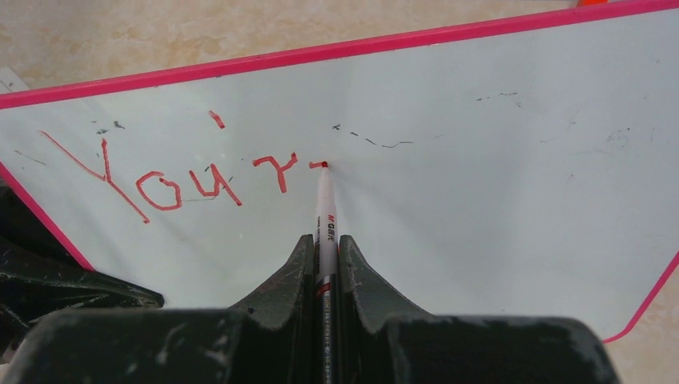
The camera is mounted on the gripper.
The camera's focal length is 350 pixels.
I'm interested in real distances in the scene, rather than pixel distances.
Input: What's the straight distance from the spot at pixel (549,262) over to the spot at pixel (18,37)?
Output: Roughly 71.2 cm.
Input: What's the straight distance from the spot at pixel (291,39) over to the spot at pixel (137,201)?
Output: Roughly 33.2 cm.
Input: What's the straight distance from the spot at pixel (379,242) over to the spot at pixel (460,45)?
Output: Roughly 12.0 cm.
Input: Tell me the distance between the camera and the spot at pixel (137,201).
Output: Roughly 19.7 cm.
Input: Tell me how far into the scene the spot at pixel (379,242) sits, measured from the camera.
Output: Roughly 21.7 cm.
